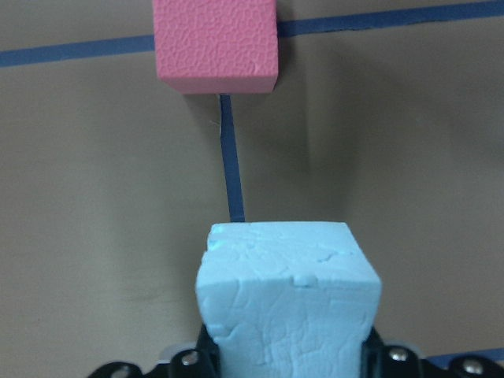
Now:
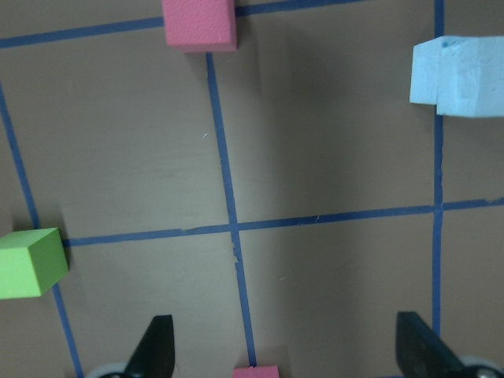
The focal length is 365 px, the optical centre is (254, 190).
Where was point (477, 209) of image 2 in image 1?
out of view
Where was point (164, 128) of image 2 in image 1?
[144, 219]
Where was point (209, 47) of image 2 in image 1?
[233, 84]
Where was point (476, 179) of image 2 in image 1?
out of view
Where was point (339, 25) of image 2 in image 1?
[439, 56]
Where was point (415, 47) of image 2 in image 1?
out of view
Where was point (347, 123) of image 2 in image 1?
[451, 210]
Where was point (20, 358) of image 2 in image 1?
out of view
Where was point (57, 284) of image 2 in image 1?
out of view
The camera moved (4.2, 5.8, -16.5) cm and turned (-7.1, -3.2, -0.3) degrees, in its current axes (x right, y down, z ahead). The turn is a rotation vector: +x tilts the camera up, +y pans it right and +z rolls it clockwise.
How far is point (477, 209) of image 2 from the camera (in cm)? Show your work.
Match in image 1: out of view, so can't triangulate
Depth by eye ≈ 41.9 cm
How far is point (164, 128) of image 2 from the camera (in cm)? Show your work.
Match in image 1: (144, 219)
Lens distortion: small
Corrected for the turn = (144, 219) rotated by (7.1, 3.2, 0.3) degrees = (166, 173)
Parallax in y = 173 - 128 = 45 px
Pixels from centre = 173 - 190 = -17 px
Depth = (focal length · move down - pixels from centre · move ahead) / parallax = (365 · 5.8 - (-17) · (-16.5)) / 45 = (2117 - 280.5) / 45 = 1836.5 / 45 = 40.8 cm
